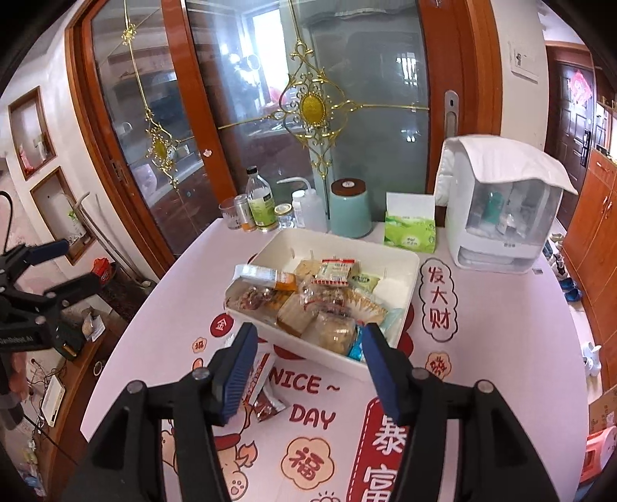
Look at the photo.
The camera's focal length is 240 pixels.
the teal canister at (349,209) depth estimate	21.6 inches
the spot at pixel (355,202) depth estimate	21.2 inches
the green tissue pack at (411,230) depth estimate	20.1 inches
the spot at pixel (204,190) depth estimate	32.5 inches
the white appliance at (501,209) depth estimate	13.8 inches
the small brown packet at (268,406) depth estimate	12.7 inches
